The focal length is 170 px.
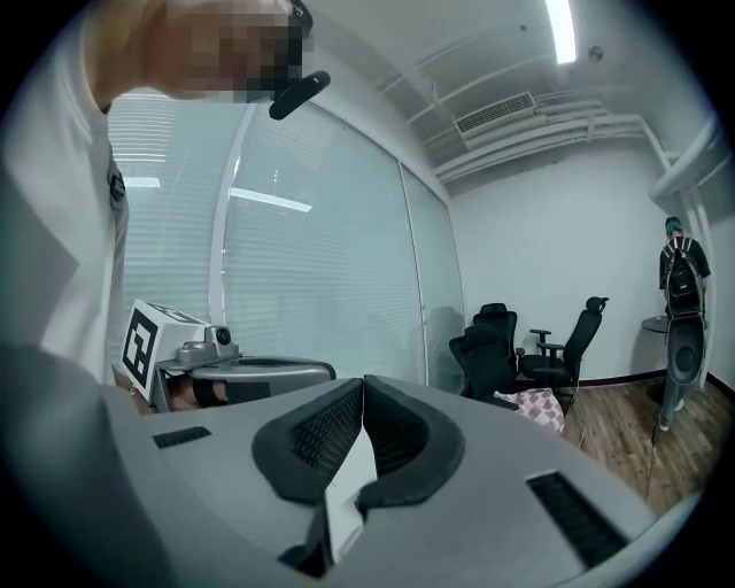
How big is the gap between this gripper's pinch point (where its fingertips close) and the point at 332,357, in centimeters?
58.6

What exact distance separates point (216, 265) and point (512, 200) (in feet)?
8.928

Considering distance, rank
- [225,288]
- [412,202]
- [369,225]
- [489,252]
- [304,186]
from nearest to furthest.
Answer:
[225,288] < [304,186] < [369,225] < [412,202] < [489,252]

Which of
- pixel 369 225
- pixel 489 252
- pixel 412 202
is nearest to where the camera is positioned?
pixel 369 225

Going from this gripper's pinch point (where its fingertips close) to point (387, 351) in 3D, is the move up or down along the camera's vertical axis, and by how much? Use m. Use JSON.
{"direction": "down", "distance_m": 0.271}

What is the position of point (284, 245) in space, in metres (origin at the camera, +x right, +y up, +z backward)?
(-0.284, 0.155, -0.557)

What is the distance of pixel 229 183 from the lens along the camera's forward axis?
424 millimetres

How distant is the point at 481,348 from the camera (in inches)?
47.27

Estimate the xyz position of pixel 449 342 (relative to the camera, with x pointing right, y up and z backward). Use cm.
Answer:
(65.4, -41.7, -125.8)

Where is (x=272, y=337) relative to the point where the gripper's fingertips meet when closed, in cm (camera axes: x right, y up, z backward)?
(-28.7, -9.5, -38.9)

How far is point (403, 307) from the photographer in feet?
3.337

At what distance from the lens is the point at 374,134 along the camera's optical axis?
1.051 metres

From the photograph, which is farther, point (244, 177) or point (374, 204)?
point (374, 204)

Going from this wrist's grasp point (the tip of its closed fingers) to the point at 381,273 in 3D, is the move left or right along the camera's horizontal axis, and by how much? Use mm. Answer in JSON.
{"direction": "right", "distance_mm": 88}

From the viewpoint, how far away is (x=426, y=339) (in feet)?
3.850

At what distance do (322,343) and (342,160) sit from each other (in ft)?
3.024

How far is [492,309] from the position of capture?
1807 mm

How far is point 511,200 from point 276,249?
2533 mm

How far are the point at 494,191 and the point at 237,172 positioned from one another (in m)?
2.603

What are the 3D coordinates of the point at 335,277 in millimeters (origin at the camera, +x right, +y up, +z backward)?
(-125, 51, -698)

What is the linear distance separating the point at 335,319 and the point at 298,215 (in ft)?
1.414

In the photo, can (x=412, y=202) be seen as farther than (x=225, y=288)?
Yes

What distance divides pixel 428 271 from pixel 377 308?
2.241ft

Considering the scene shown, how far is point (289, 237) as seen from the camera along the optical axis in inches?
22.63

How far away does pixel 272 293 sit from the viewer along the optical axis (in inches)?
20.25

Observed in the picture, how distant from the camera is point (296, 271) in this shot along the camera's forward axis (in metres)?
0.582

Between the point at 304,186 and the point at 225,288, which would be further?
the point at 304,186
